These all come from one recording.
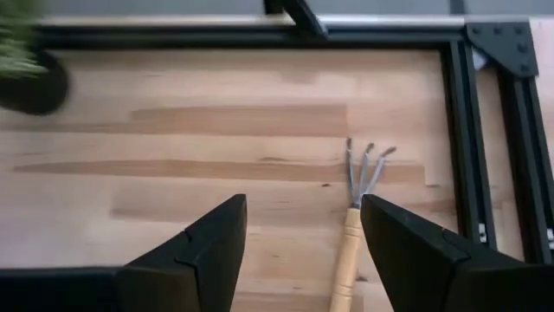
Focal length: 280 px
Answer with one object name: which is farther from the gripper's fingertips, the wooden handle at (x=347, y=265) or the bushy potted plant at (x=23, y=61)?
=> The bushy potted plant
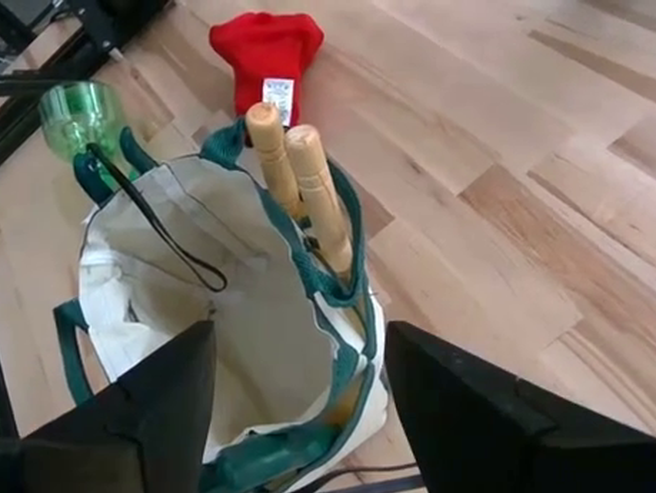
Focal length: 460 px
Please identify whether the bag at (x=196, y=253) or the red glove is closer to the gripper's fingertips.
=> The bag
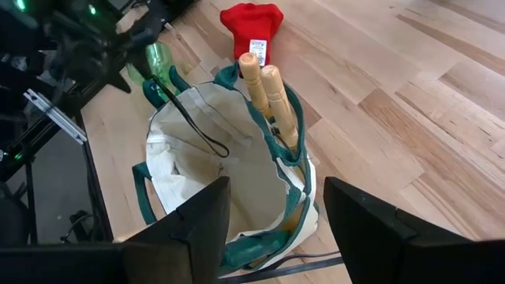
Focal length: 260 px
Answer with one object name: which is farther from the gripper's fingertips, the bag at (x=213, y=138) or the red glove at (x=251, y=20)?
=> The red glove
